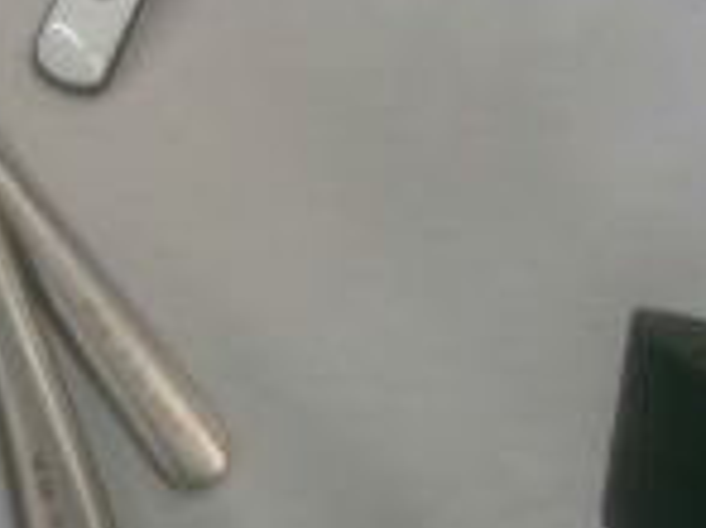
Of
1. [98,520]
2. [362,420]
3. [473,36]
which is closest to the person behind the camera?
[98,520]

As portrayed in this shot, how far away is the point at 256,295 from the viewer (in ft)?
0.627

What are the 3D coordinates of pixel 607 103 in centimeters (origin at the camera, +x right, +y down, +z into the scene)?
(4.9, -3.2, 21.9)

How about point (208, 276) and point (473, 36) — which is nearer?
point (208, 276)

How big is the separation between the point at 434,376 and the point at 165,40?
0.281 ft

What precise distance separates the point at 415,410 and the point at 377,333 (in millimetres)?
15

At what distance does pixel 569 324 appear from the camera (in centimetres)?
19.9

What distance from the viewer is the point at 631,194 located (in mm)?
212

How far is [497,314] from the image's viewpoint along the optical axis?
0.197m

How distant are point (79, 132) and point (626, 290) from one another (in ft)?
0.351

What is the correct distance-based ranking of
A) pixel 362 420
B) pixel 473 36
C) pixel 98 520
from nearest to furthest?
1. pixel 98 520
2. pixel 362 420
3. pixel 473 36

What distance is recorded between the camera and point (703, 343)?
96mm

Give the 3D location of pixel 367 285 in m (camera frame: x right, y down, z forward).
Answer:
(0.002, 0.004, 0.195)

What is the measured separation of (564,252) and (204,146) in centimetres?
7.1

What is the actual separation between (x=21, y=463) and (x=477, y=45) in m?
0.123

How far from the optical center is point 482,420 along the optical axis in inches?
7.43

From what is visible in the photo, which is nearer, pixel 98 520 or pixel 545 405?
pixel 98 520

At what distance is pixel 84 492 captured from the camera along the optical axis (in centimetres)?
16.5

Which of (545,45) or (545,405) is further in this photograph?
(545,45)

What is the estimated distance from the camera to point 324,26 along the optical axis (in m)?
0.217

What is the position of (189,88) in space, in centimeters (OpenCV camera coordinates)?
(-3.3, -3.5, 20.6)

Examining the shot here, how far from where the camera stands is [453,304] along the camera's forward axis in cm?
19.7

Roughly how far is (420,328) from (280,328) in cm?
2.5
